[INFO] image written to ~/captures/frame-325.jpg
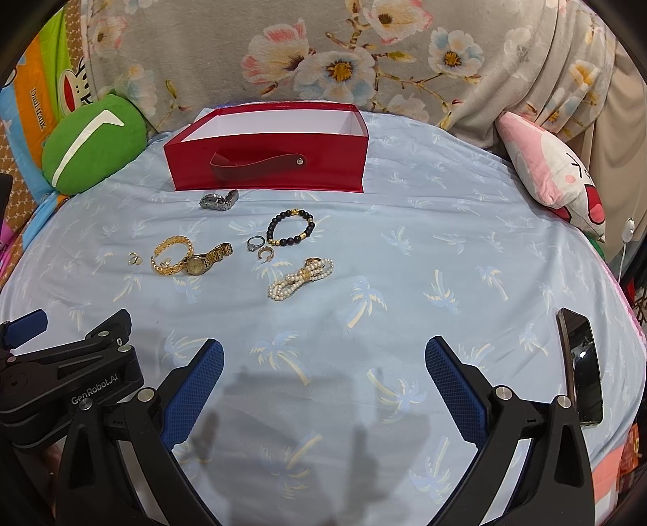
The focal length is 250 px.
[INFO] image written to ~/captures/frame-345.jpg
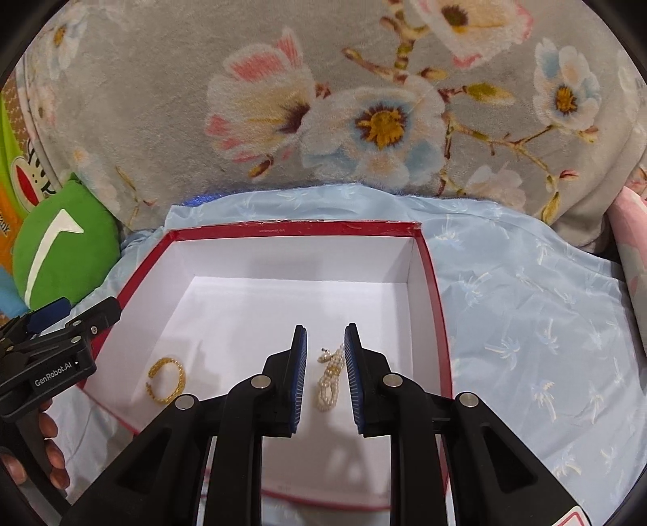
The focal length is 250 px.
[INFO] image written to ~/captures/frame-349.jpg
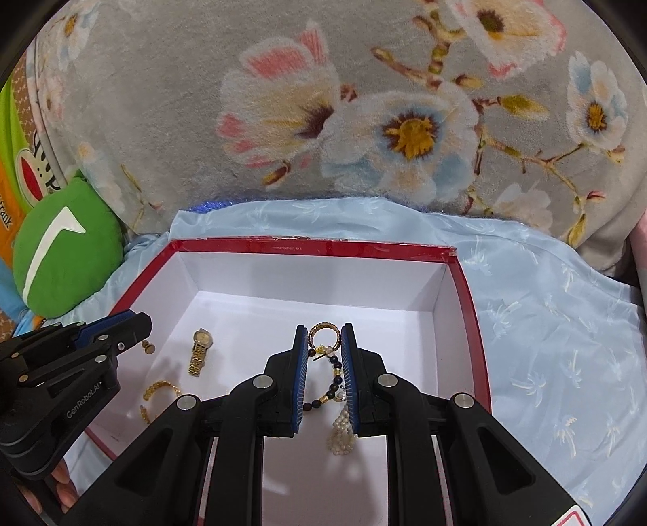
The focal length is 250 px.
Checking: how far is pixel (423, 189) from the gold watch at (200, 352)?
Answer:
approx. 357 mm
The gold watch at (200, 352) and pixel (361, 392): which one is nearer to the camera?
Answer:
pixel (361, 392)
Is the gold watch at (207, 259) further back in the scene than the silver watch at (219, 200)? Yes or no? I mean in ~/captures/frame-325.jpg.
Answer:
no
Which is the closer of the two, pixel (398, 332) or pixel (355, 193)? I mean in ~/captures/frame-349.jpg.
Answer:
pixel (398, 332)
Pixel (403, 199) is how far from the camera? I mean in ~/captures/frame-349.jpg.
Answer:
approx. 342 mm
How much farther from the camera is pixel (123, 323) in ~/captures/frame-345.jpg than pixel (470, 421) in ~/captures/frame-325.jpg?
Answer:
155 mm
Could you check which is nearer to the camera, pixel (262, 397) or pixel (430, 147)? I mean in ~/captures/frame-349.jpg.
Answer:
pixel (262, 397)
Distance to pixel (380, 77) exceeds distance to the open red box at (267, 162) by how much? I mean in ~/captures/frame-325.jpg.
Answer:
approx. 197 mm
